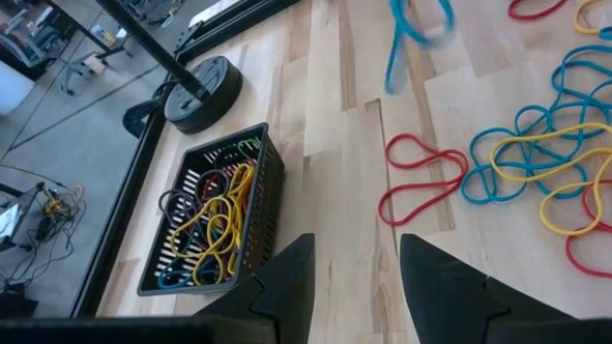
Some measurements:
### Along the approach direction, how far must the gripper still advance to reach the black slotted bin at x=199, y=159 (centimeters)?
24.8cm

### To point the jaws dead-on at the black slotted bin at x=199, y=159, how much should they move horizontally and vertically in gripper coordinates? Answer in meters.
left: 0.148m, then down: 0.035m

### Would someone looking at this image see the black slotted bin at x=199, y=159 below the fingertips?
no

